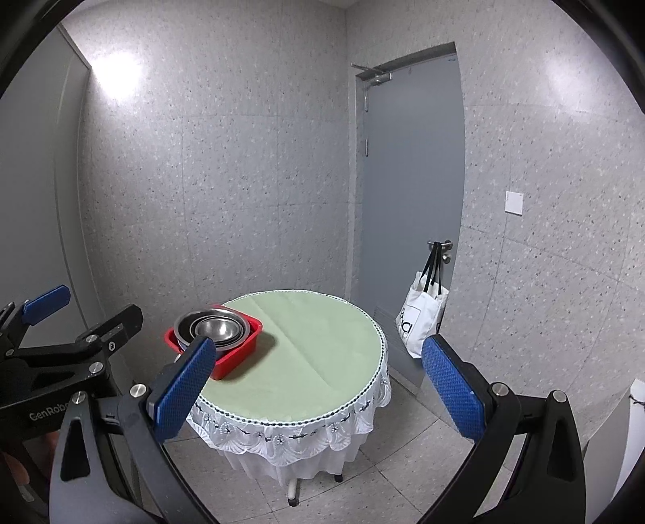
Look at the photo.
Determine whether the spot at pixel (296, 58) is located at a distance greater than 60 cm from the camera. Format: JSON
=> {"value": true}
Along the viewing direction, how far away is the spot at pixel (127, 201), in centimeters? Format: JSON
=> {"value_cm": 106.6}
How far from the camera would you say the spot at pixel (463, 193) is, in centimeters? Format: JSON
=> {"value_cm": 105.2}
In terms of distance from the camera, does the spot at pixel (111, 288) exceed the spot at pixel (497, 93)? Format: JSON
=> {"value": true}
Figure out whether the spot at pixel (224, 166) or the spot at pixel (177, 414) is nearer the camera. Format: JSON
=> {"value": "spot at pixel (177, 414)"}
